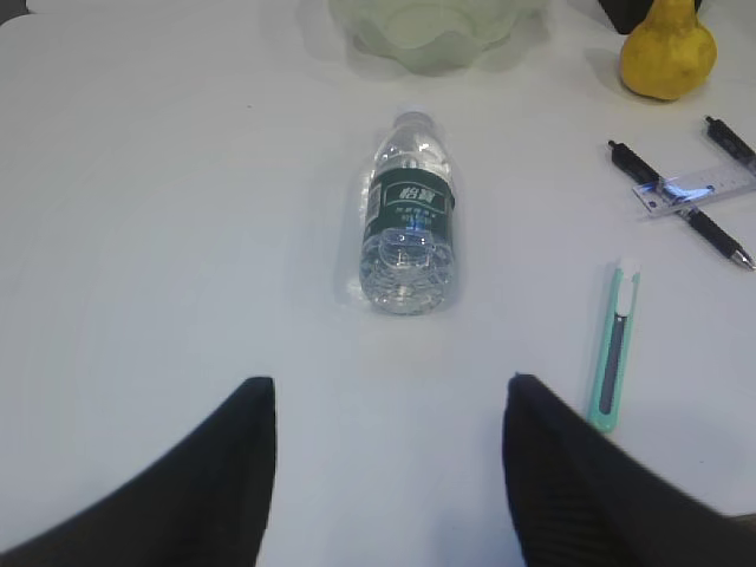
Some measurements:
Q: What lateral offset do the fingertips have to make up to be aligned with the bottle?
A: Right by 1.5 cm
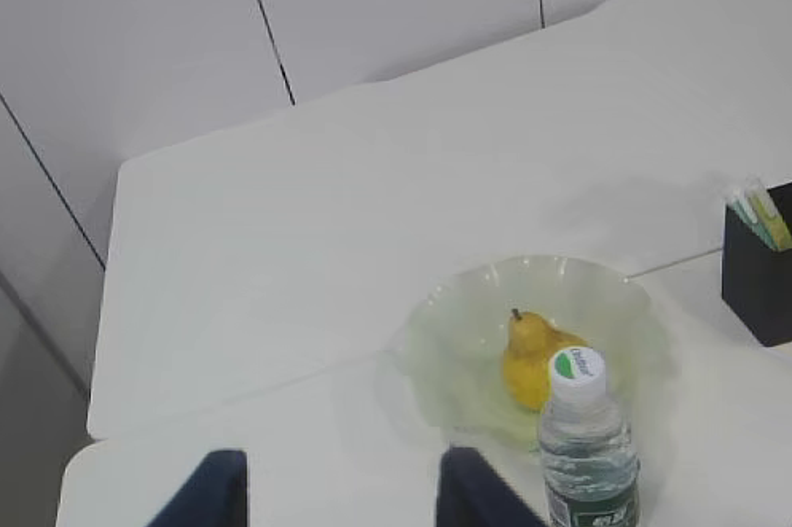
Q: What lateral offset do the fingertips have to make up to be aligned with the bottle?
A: Right by 15.5 cm
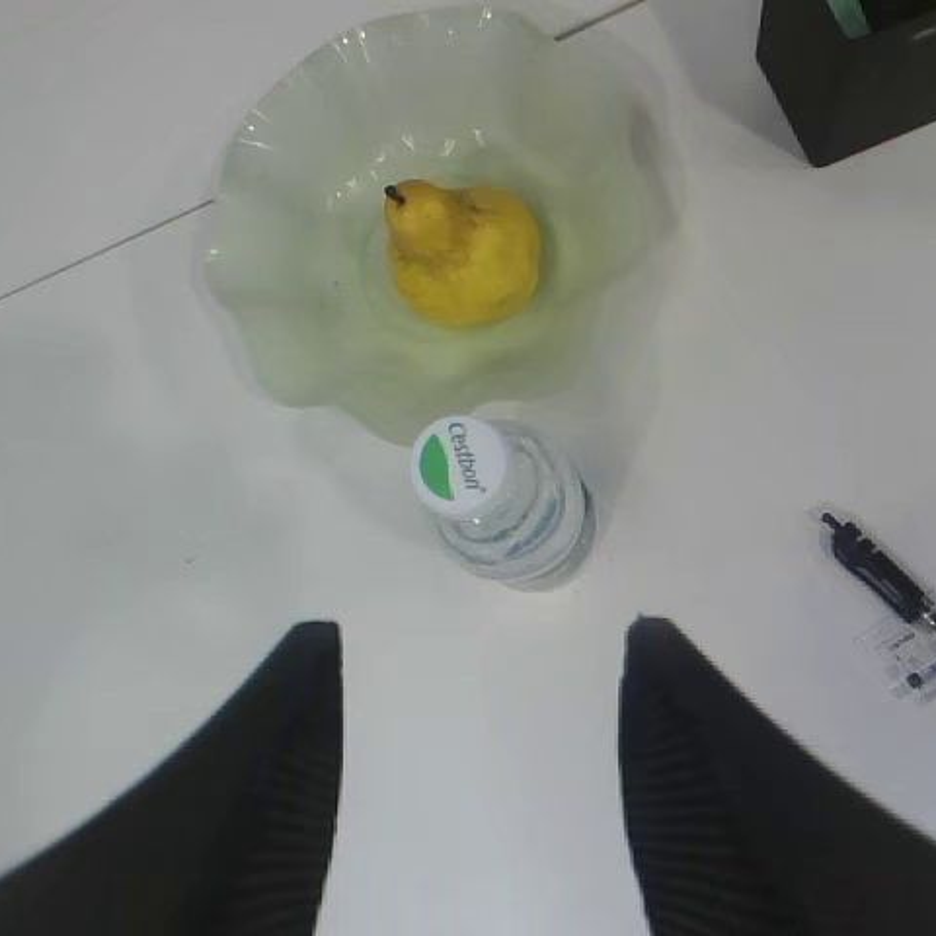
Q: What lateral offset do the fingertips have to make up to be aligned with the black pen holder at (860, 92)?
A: Right by 16.4 cm
